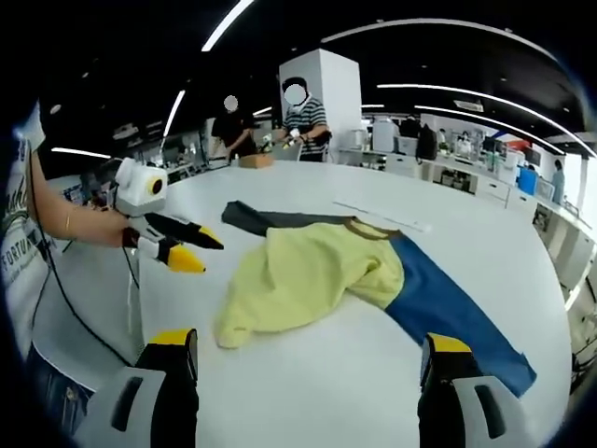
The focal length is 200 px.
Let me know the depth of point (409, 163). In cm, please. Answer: 193.0 cm.
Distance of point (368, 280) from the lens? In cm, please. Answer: 25.5 cm.
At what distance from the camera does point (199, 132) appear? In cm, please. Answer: 450.1 cm.
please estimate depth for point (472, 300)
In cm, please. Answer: 21.8 cm.
